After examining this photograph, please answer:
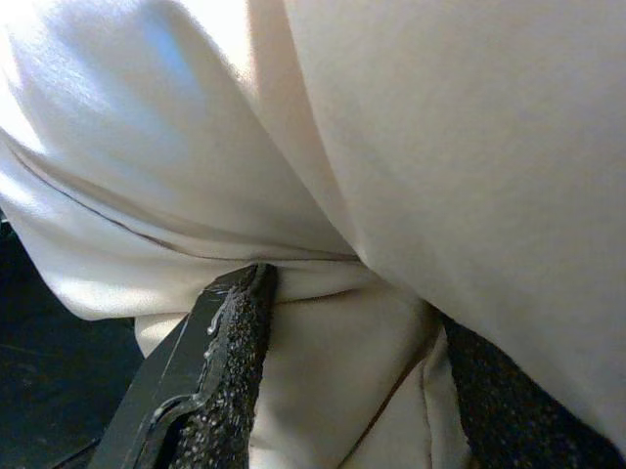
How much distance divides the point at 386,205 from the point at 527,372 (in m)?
0.036

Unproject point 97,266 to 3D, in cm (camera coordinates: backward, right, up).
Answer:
(-11.2, -6.3, -0.9)

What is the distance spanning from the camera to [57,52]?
0.076 metres

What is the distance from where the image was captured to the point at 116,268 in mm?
110

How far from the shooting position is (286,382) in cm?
9.9

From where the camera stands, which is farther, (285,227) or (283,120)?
(285,227)

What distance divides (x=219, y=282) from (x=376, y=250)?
0.038 m

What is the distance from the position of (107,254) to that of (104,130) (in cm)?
3.9

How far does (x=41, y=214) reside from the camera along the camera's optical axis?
0.346 ft

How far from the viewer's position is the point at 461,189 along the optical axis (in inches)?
2.43

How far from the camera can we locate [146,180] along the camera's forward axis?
8.9cm

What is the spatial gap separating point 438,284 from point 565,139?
28mm

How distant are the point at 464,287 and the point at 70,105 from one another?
8.5 centimetres

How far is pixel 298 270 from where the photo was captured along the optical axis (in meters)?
0.100

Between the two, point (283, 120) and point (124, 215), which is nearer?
point (283, 120)

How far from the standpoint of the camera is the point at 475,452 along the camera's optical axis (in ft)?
0.249

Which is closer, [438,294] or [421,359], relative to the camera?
[438,294]

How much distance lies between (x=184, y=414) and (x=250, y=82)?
52 millimetres

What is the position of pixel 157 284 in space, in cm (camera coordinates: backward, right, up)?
(-10.8, -4.4, -1.4)

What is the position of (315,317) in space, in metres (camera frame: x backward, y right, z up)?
(-0.100, -0.001, -0.021)

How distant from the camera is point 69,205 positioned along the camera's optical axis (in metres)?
0.103
